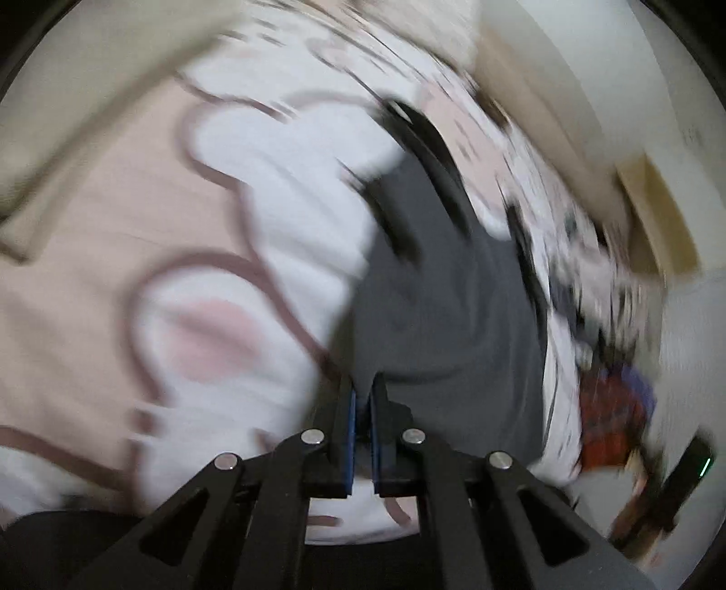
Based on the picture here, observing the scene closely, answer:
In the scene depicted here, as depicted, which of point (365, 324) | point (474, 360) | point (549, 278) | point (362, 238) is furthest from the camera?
point (549, 278)

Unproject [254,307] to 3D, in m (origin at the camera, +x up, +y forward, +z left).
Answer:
(0.002, 0.143, 0.057)

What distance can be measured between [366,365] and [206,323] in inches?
3.62

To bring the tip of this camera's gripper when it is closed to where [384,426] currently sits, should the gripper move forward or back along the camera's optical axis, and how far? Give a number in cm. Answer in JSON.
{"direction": "back", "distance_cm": 4.3}

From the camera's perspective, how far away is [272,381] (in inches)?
5.46

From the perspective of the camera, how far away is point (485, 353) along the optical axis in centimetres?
24.5

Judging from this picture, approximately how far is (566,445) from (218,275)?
58.7 cm

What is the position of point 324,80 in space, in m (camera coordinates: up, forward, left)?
(0.263, 0.237, 0.042)

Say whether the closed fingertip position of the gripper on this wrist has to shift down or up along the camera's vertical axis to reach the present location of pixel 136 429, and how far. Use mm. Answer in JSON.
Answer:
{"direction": "down", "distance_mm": 22}

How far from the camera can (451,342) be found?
217mm

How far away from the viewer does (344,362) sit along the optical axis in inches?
6.59

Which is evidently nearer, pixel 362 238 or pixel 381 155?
pixel 362 238

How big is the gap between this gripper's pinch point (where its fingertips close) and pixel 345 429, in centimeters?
4.6

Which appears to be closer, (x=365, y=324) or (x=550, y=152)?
(x=365, y=324)

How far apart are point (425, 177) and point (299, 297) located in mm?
205

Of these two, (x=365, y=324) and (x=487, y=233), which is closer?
(x=365, y=324)

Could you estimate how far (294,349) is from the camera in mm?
151

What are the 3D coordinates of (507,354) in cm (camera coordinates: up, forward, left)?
(-4.7, 27.2, -16.0)

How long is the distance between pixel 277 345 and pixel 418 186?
0.689 feet

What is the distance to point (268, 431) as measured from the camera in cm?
13.0

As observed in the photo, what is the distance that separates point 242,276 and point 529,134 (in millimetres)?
1140

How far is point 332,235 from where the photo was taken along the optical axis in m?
0.188

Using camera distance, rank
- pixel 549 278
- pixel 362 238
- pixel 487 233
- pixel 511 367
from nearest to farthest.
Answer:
1. pixel 362 238
2. pixel 511 367
3. pixel 487 233
4. pixel 549 278

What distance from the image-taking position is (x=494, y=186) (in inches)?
15.64

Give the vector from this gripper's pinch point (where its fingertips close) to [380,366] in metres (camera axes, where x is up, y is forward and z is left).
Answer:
(0.001, 0.036, -0.012)

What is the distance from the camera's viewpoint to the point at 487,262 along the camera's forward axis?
0.938ft

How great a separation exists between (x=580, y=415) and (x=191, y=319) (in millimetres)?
677
